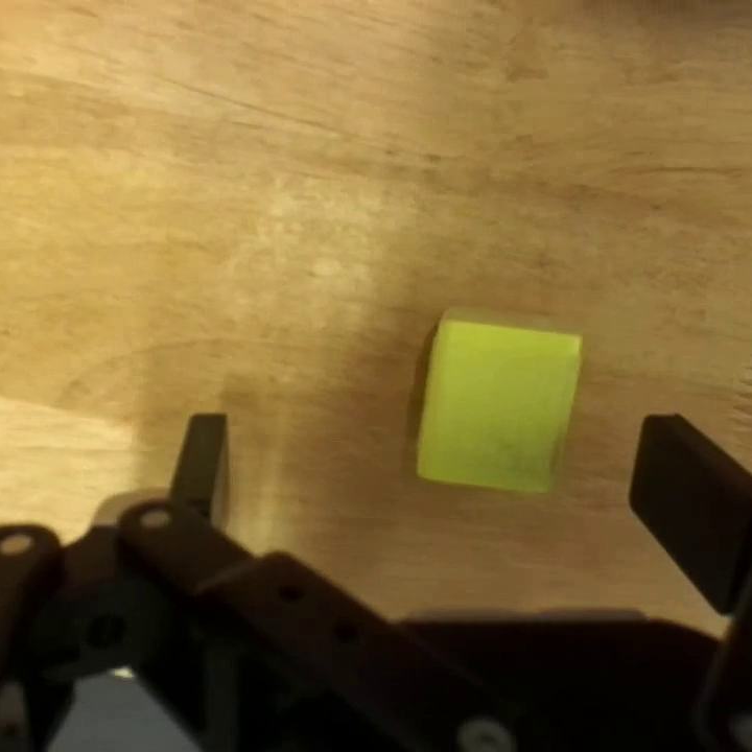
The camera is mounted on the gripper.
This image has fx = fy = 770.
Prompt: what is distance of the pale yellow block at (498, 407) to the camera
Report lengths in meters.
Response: Maybe 0.154 meters.

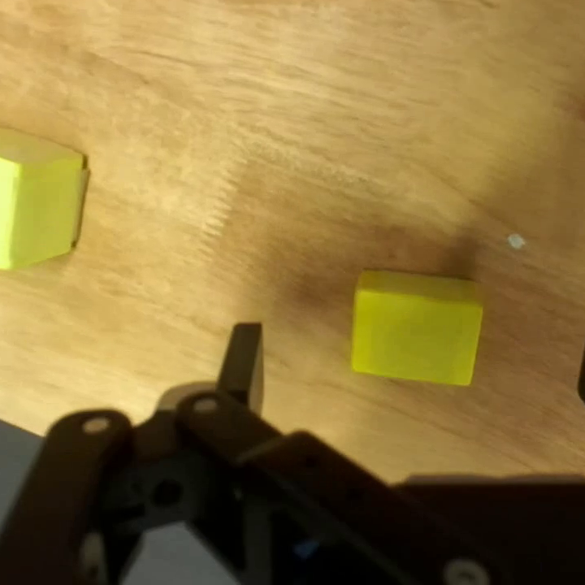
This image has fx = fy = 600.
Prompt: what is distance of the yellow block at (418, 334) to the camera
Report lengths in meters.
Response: Maybe 0.175 meters.

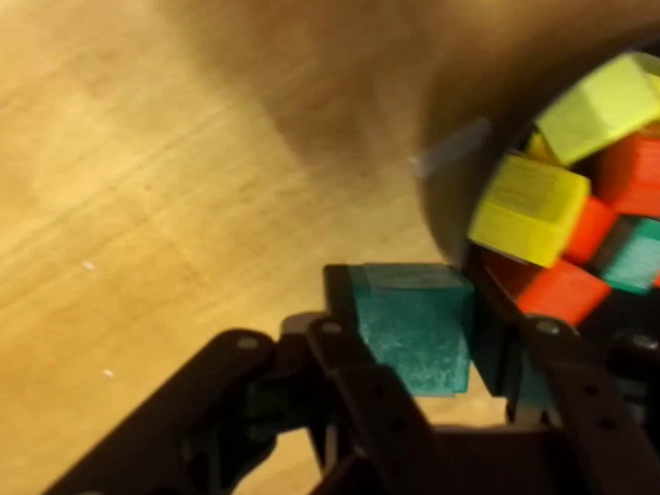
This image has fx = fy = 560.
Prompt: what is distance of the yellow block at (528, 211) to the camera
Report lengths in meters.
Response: Maybe 0.223 meters.

